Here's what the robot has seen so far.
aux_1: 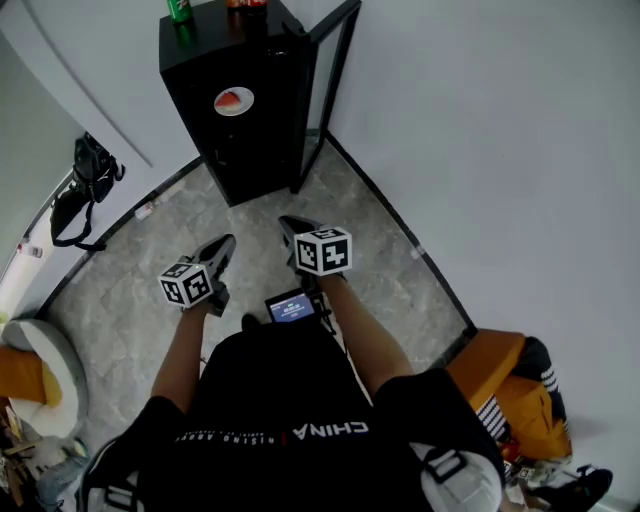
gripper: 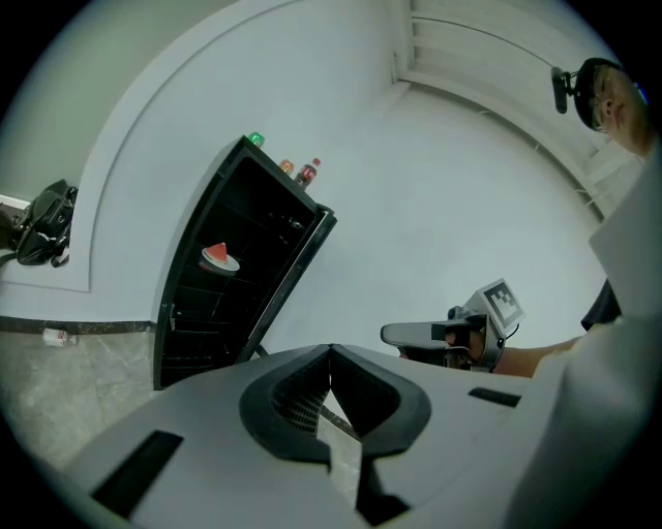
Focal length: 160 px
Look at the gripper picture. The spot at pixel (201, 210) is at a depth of 0.31m.
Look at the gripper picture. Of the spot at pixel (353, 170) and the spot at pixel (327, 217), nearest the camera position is the spot at pixel (327, 217).
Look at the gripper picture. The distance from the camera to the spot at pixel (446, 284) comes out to 0.73m.
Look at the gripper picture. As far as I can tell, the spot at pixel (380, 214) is 0.88m from the camera.
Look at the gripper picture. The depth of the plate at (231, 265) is 0.57m.
